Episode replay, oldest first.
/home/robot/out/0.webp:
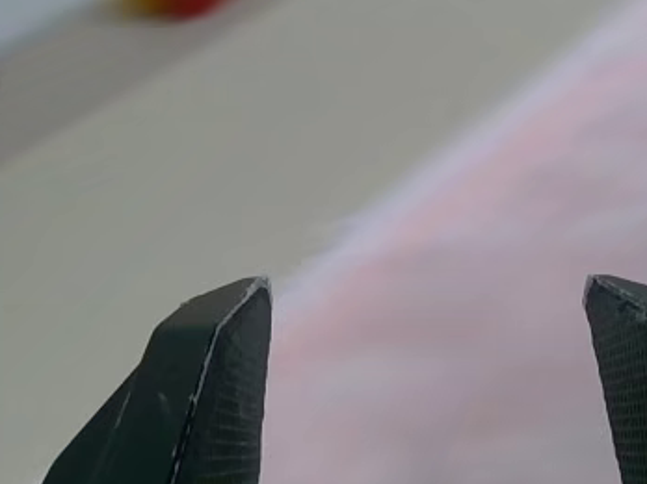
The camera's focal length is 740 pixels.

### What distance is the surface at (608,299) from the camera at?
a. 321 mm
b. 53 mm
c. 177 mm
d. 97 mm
d.

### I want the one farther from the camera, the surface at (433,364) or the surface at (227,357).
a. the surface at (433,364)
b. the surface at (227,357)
a.

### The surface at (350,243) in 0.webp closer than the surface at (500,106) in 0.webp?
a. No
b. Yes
b.

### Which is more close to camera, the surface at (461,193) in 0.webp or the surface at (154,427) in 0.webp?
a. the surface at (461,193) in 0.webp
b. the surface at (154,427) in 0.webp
b.

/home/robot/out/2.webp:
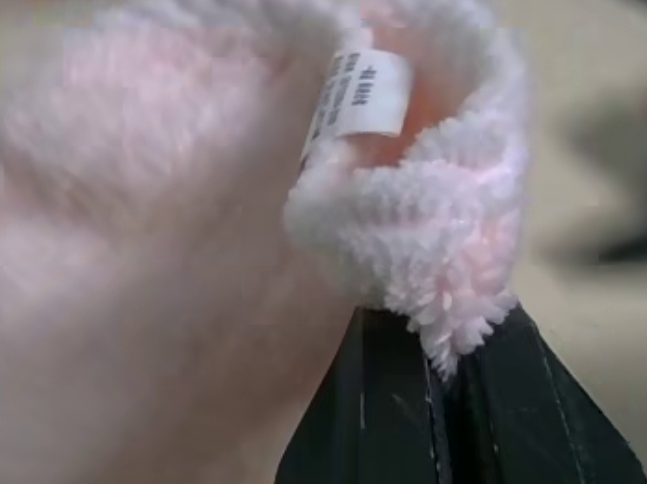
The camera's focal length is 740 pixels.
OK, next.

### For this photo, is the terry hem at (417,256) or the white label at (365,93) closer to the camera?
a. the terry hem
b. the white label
a.

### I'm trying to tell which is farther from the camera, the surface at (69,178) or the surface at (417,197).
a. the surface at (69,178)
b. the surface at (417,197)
a.

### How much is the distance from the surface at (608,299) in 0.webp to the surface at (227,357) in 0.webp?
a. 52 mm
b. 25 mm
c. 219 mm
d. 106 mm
a.

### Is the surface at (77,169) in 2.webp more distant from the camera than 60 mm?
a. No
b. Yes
b.

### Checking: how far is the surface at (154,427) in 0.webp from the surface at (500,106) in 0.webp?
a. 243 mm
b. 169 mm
a.

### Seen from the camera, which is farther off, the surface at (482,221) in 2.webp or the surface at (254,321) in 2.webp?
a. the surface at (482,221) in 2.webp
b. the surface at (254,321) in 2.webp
b.

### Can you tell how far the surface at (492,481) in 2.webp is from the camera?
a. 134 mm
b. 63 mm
b.

